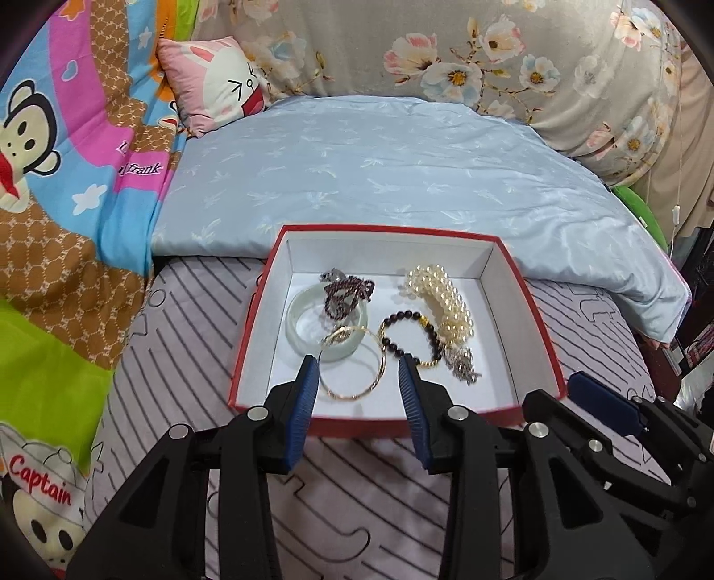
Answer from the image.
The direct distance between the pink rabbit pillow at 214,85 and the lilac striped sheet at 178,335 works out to 71.1 cm.
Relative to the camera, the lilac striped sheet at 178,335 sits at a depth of 23.6 cm.
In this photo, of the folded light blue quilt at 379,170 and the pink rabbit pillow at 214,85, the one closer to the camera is the folded light blue quilt.
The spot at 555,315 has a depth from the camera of 27.3 cm.
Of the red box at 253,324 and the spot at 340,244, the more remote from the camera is the spot at 340,244.
